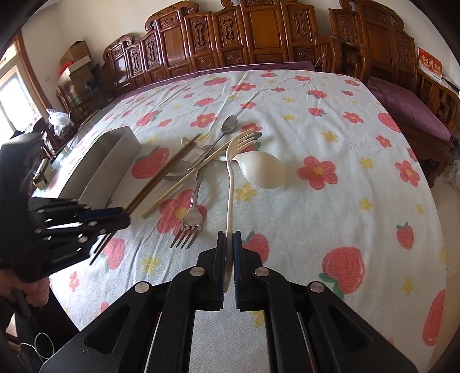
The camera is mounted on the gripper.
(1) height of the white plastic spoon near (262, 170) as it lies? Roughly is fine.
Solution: 25 millimetres
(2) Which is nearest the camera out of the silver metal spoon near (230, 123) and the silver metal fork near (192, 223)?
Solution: The silver metal fork
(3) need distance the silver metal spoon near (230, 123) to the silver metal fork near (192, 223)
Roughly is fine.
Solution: 189 millimetres
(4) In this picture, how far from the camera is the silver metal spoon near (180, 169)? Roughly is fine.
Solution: 258 millimetres
